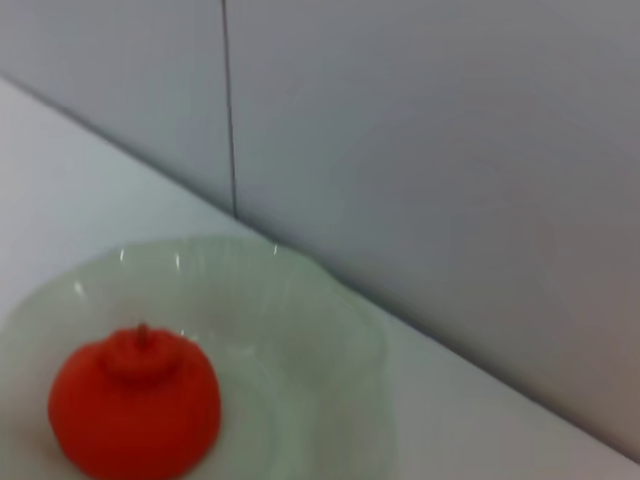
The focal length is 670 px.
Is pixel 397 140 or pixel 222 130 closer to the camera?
pixel 397 140

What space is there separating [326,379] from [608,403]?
0.16m

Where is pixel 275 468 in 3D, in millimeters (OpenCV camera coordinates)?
(-24, 124, 370)

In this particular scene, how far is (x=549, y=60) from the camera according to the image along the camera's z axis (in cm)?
30.8

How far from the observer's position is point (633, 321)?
349mm

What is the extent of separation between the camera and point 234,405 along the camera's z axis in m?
0.40

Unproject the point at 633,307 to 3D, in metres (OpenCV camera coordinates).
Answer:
(0.160, 0.035, 0.345)

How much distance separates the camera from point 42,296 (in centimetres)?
39.6

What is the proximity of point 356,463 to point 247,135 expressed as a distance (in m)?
0.24

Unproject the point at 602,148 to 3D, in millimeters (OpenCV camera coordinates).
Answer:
(131, -42, 313)

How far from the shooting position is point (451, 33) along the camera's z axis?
1.096ft

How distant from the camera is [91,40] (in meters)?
0.56

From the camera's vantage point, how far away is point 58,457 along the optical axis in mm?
361

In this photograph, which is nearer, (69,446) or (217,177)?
(69,446)

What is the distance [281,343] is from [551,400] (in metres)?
0.17

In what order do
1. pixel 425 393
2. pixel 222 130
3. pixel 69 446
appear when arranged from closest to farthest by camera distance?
pixel 69 446 → pixel 425 393 → pixel 222 130

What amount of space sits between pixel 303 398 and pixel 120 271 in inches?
5.35

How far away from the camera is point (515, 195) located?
35.7 cm

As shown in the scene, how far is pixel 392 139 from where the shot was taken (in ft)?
1.29

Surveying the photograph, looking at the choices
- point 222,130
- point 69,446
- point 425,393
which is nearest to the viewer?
point 69,446

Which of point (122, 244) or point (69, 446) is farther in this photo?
point (122, 244)

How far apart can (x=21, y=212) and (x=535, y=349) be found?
39.6cm

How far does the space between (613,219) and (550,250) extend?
0.04 m
